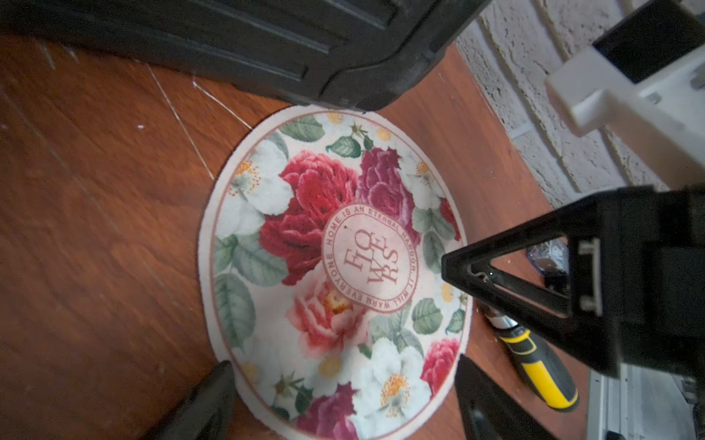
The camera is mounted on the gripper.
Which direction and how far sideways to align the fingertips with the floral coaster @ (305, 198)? left: 2.3 cm
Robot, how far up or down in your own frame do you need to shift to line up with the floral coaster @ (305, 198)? up: 4.0 cm
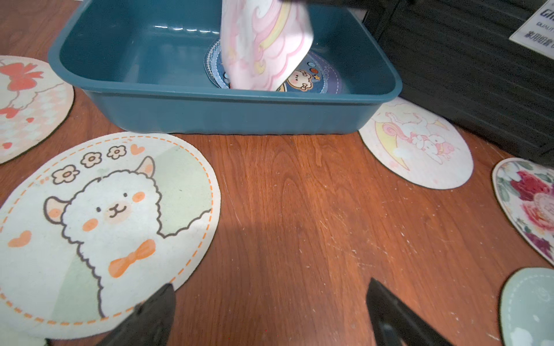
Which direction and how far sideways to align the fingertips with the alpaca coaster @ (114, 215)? left: 14.1 cm
